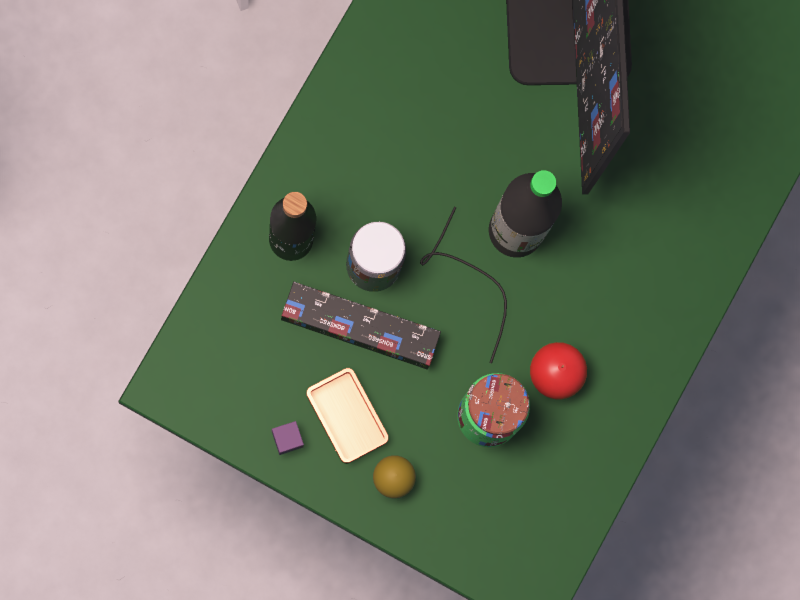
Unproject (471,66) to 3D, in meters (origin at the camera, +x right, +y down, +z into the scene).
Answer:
(0.099, -0.322, 3.240)

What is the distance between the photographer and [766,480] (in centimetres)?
384.6

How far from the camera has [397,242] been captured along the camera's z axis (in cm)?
305.8

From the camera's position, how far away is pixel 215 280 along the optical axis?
3.17m

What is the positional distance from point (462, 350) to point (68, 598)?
92.9cm

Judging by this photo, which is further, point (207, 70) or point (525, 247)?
point (207, 70)

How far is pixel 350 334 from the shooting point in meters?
3.13

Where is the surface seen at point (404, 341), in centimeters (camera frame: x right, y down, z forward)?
(0.6, 5.5, 312.9)

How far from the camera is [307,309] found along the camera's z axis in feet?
10.26

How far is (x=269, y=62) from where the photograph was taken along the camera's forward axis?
12.827ft

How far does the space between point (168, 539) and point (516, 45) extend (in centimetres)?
104.9

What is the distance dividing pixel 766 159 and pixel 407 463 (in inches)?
26.00

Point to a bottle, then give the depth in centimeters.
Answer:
(292,227), 301.2 centimeters

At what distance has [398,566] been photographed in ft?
12.41

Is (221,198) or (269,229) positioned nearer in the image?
(269,229)

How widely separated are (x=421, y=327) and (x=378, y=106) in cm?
32.0

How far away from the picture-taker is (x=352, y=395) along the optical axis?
10.330 feet

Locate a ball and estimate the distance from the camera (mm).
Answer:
(394,476), 3080 mm
